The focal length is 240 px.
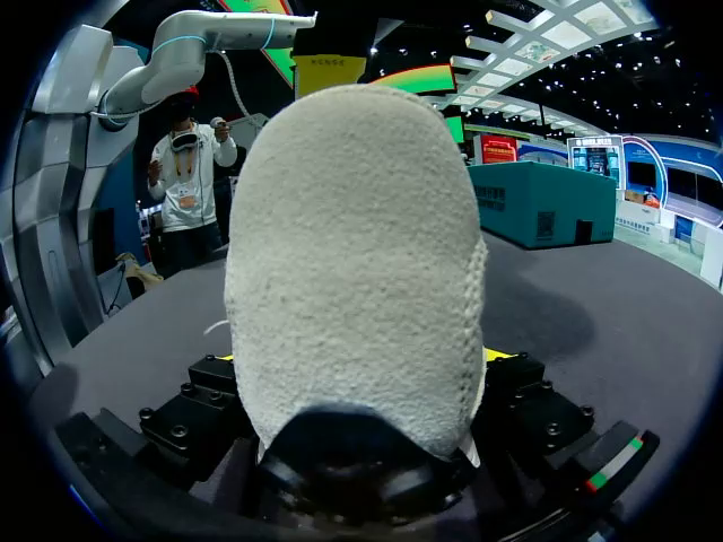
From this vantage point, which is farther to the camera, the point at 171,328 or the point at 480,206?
the point at 480,206

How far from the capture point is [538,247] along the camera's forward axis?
0.318m

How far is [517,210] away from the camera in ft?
1.108

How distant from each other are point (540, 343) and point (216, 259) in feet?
1.683

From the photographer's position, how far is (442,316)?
4.6 centimetres

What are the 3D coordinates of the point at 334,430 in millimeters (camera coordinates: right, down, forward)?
(-7, 36, 40)

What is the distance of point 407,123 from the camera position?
0.045 meters

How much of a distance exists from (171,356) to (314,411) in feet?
0.600

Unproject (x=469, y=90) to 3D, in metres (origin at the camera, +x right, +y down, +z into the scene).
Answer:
(2.845, -4.676, 4.979)

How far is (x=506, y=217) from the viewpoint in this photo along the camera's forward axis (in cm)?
37.7

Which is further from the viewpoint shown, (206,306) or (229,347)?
(206,306)

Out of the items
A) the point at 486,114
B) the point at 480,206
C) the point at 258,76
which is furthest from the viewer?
the point at 486,114

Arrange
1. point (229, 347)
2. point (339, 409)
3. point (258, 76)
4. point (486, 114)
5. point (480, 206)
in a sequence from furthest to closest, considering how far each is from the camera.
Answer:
point (486, 114) > point (258, 76) > point (480, 206) > point (229, 347) > point (339, 409)

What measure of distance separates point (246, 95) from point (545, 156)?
23.338ft

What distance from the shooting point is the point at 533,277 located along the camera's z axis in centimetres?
22.9

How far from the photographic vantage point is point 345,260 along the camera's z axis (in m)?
0.046

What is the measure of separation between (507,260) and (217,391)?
339mm

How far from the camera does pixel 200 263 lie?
1.289 ft

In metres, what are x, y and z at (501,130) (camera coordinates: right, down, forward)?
(3.635, -3.498, 5.056)

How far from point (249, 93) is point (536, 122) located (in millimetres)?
7444

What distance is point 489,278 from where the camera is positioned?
0.243 metres

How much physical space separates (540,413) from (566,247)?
1.334 feet
